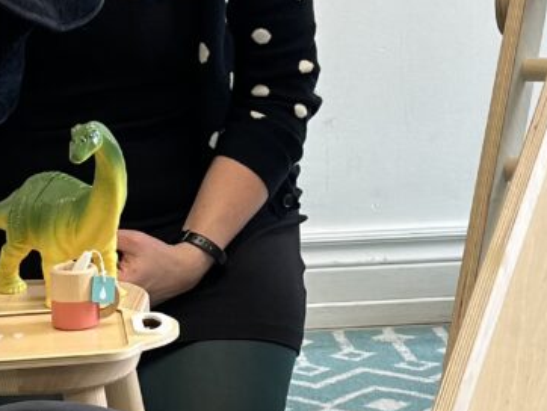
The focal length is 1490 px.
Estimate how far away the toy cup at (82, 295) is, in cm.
117.5
